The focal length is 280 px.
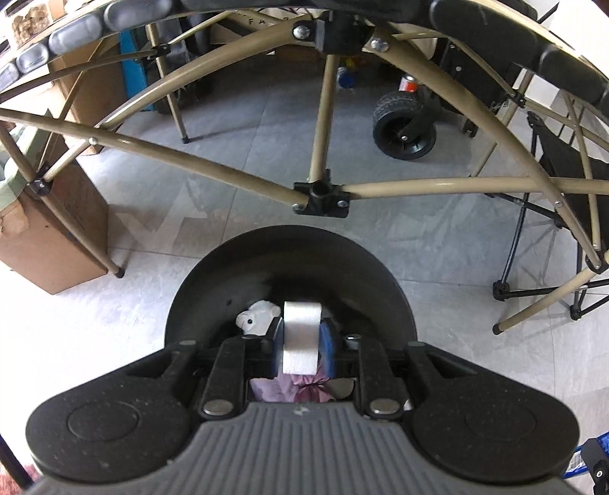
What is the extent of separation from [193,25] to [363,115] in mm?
558

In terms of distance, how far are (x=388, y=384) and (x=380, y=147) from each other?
70.5 centimetres

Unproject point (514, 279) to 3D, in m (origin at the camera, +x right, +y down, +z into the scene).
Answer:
(0.508, 0.061, 0.546)

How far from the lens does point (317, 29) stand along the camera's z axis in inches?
4.28

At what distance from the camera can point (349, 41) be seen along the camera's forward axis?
0.109m

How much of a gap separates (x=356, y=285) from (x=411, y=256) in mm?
314

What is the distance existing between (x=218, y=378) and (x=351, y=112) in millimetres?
882

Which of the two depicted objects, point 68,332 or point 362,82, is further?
point 362,82

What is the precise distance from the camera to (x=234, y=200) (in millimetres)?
623

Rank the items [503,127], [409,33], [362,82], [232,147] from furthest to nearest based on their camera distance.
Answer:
[362,82] → [232,147] → [409,33] → [503,127]

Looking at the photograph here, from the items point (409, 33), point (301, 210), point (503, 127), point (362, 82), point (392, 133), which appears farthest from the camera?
point (362, 82)

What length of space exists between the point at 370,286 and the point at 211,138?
0.659 metres

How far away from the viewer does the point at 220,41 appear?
526 mm

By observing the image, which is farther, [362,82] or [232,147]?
[362,82]

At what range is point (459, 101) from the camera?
123 millimetres

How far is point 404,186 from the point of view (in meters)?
0.217

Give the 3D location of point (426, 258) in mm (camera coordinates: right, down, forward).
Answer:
(261, 9, 567)

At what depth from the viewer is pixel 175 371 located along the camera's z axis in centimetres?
7.3

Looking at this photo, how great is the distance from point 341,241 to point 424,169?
1.826 ft

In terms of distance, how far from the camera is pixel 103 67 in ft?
1.858

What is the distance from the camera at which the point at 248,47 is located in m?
0.129

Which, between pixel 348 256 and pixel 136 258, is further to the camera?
pixel 136 258

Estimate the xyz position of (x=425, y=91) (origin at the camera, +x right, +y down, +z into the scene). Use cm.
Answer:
(29.4, -39.1, 55.4)
